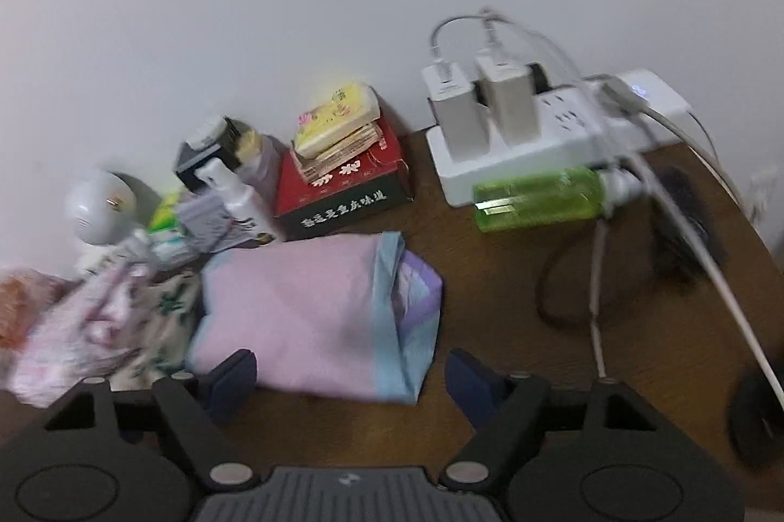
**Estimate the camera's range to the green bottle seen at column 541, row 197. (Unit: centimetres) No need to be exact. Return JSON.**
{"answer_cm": 23}

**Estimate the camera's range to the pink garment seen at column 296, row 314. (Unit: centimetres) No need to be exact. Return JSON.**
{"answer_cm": 25}

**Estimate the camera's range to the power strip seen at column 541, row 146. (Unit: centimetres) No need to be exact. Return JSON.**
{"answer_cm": 24}

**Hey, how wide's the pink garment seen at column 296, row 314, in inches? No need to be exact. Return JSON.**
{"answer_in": 4}

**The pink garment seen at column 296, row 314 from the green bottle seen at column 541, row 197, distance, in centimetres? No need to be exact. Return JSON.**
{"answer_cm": 17}

